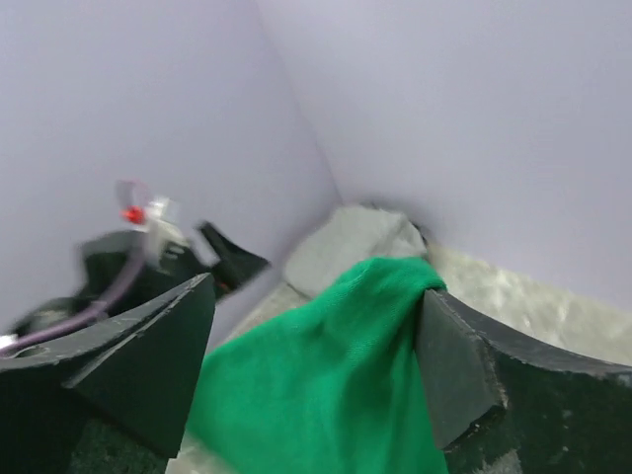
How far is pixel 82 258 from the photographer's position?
395mm

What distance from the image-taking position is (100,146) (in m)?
0.661

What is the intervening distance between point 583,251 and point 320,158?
1.987 feet

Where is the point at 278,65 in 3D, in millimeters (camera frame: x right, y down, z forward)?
(-97, -367, 838)

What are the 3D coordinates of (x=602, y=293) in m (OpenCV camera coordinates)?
(0.453, 0.095, 0.622)

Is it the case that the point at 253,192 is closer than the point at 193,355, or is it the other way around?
the point at 193,355

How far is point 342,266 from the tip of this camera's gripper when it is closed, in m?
0.673

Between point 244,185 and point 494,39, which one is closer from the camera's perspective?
point 494,39

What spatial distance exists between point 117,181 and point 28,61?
0.213 meters

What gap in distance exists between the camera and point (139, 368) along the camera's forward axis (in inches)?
3.55

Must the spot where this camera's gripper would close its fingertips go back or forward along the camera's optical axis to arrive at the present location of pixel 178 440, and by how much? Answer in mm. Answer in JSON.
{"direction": "back", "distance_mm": 35}

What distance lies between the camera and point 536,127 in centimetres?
52.4

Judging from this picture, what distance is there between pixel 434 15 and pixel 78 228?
2.181 feet

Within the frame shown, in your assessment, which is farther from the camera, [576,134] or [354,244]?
[354,244]

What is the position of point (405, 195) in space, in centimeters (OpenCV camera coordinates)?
(17.6, -8.6, 84.0)

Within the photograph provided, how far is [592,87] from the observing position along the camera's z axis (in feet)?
1.450

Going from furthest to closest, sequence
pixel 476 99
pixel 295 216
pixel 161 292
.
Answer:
1. pixel 295 216
2. pixel 476 99
3. pixel 161 292

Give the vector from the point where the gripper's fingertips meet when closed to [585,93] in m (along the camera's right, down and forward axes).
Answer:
(0.313, -0.185, 0.303)

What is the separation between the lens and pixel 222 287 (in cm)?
50.3

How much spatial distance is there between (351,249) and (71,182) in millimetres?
533

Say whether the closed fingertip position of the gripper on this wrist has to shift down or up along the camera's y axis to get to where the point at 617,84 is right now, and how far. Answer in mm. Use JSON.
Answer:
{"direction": "up", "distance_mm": 184}

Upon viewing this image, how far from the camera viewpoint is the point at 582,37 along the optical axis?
1.370ft

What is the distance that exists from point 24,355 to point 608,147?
58.7cm

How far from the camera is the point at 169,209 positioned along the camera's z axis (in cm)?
52.5

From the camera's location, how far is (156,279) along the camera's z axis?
0.440 m

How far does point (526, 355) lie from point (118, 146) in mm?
749

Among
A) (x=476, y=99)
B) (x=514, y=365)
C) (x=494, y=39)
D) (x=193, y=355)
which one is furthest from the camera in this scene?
(x=476, y=99)
